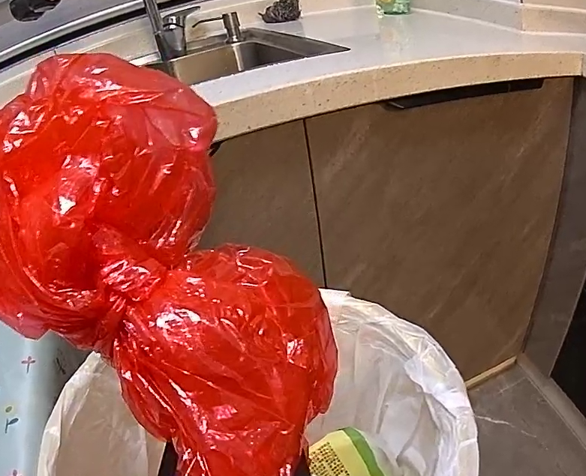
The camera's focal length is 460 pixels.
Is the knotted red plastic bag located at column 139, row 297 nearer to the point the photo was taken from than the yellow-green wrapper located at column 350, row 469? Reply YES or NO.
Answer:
YES.
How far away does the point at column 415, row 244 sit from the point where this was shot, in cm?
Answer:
69.0 centimetres.
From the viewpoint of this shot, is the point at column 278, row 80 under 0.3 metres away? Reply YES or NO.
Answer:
NO.
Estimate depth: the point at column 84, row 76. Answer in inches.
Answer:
I'd say 4.1 inches.
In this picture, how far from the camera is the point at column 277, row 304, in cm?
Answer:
Roughly 10.5 centimetres.
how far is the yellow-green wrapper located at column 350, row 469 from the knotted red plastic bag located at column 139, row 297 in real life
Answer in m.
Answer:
0.231 metres or so.
